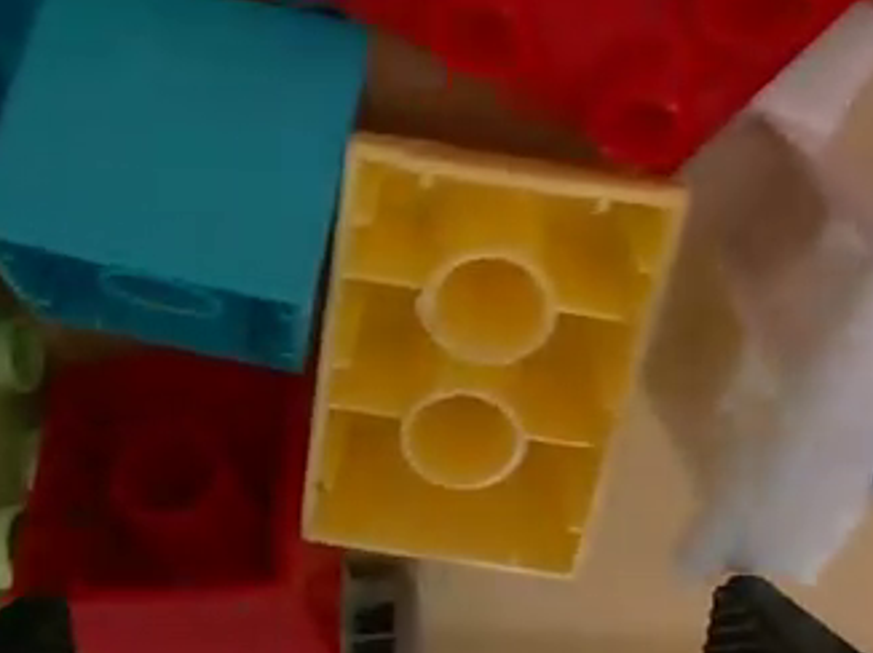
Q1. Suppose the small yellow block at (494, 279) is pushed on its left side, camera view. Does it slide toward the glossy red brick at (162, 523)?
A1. No

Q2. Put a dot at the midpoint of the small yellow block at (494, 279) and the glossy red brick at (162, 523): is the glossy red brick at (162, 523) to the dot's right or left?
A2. Left

